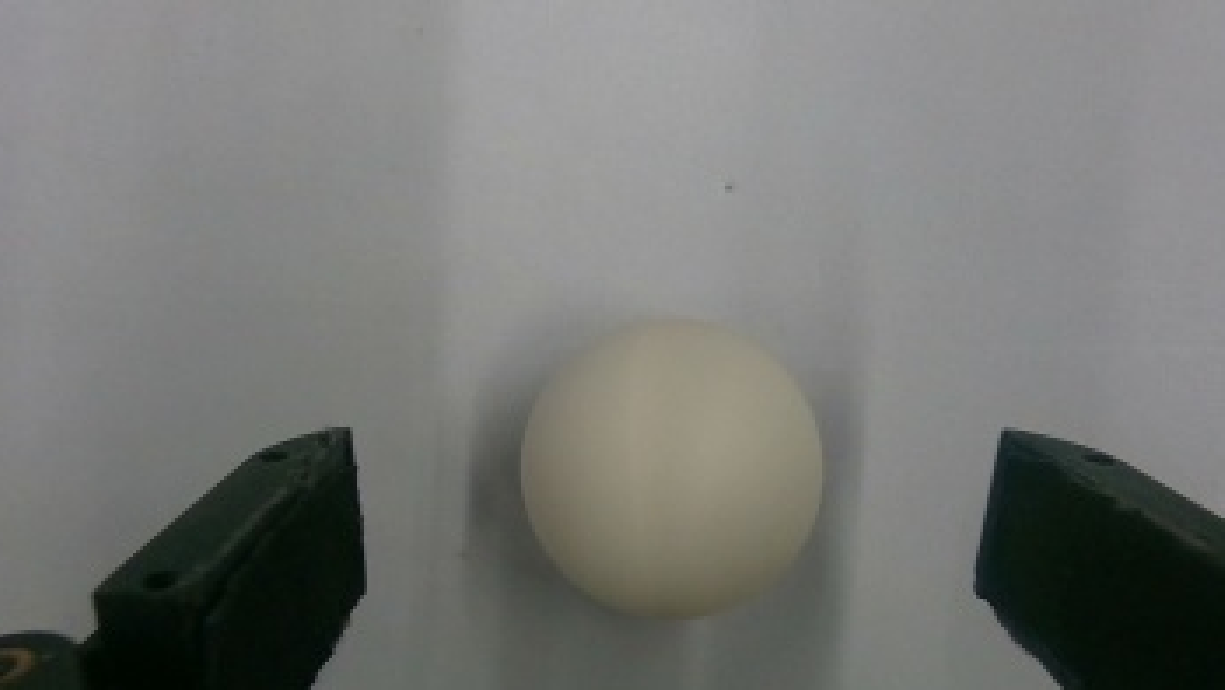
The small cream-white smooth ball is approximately 3.9 centimetres in width.
